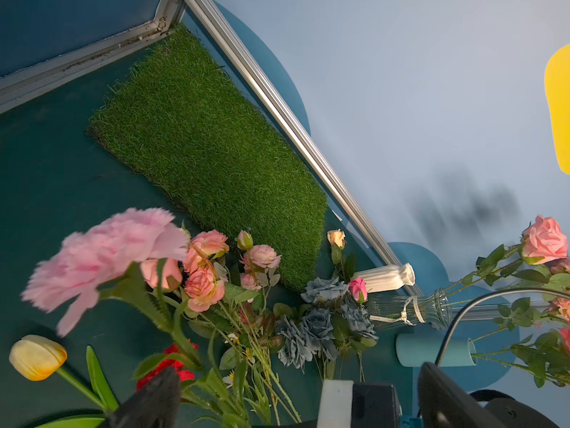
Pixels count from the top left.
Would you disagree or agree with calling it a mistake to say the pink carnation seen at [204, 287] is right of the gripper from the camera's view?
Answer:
Agree.
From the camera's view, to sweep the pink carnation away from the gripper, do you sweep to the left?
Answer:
Yes.
